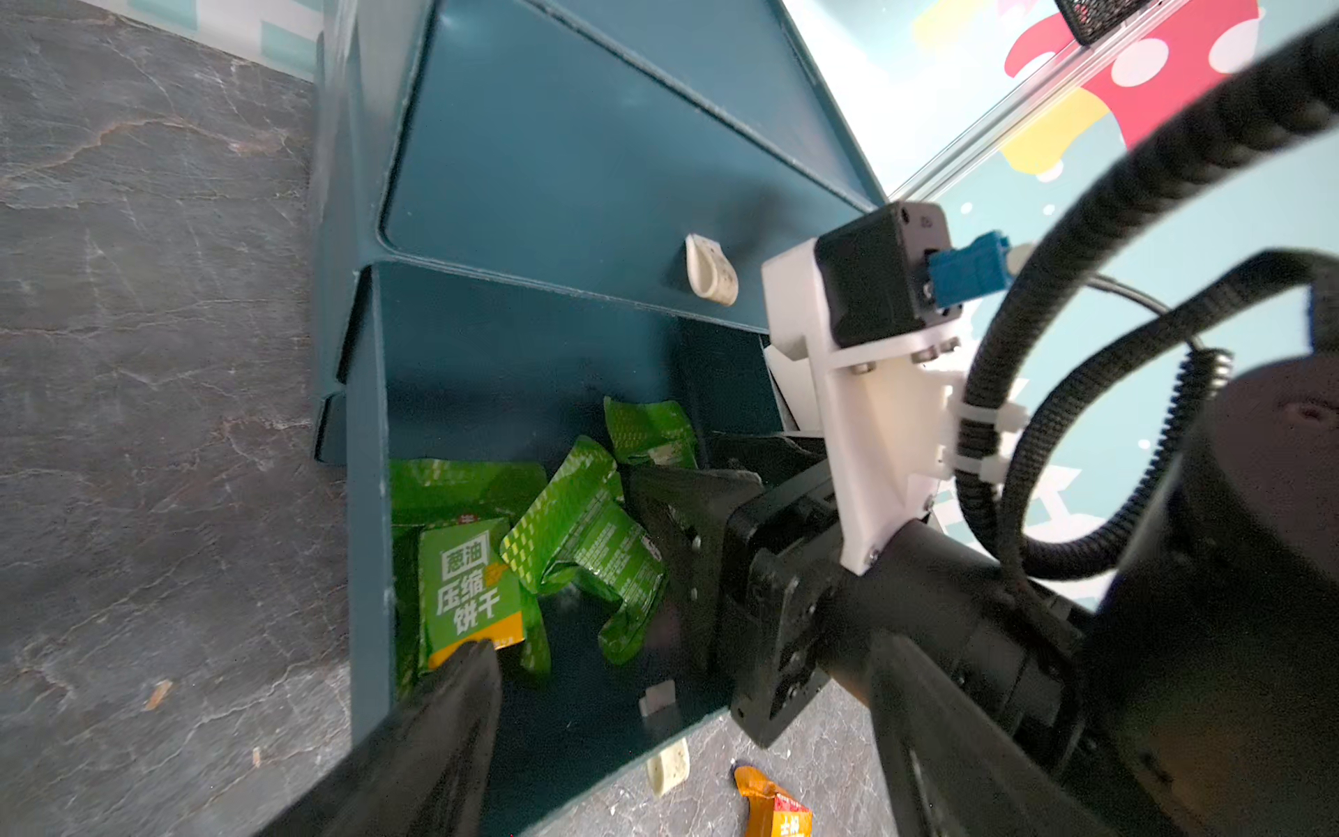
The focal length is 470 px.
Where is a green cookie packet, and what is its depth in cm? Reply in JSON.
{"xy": [579, 542], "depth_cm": 18.9}
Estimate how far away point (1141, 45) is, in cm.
54.1
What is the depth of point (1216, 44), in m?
0.501
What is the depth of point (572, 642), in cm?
19.4
